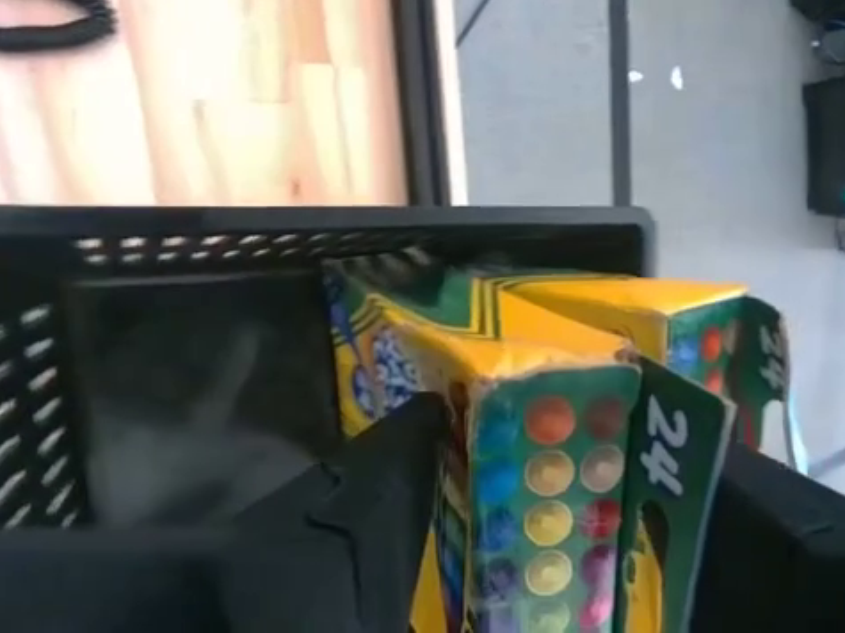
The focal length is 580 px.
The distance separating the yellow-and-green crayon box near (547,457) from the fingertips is three centimetres.
